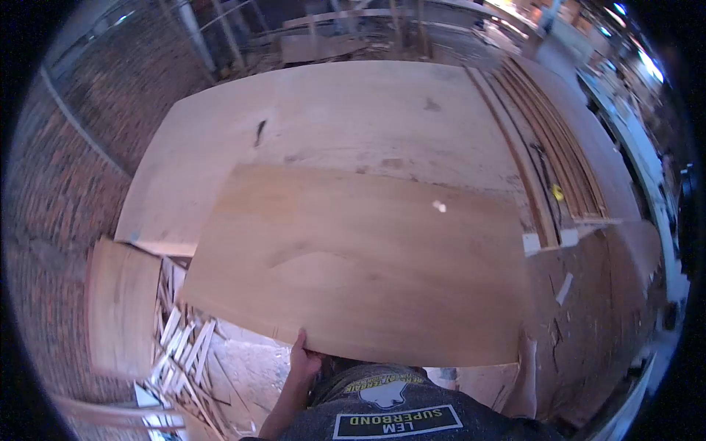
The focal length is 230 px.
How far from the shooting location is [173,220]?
808mm

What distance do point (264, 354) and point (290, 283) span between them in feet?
3.35

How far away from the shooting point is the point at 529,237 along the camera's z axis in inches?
25.98

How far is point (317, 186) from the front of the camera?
0.80 metres

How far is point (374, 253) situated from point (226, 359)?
139.0 cm

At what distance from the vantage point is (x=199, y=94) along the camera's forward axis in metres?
0.98

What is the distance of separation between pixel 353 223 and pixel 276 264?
0.27 metres

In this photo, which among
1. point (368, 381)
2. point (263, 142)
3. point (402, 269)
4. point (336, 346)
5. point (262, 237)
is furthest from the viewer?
point (263, 142)

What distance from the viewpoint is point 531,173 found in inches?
30.52

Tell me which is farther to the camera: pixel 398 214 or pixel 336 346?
pixel 398 214

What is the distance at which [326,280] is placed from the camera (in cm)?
63.5

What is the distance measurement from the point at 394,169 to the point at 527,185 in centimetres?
61.2

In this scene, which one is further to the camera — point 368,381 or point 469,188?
point 469,188

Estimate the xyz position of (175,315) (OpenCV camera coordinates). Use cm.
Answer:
(-133.0, 71.1, 123.2)

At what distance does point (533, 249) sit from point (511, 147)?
0.52m

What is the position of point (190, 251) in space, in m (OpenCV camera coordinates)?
(-0.621, 0.113, 0.713)

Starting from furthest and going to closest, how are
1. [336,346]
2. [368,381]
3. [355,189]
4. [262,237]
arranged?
[355,189]
[262,237]
[336,346]
[368,381]

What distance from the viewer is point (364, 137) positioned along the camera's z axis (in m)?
0.90

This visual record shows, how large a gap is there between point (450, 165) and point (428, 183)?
14.6 centimetres

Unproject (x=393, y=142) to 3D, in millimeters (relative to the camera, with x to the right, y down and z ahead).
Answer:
(176, -329, 878)

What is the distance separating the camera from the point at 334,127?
920 millimetres

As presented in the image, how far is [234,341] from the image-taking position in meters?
1.28
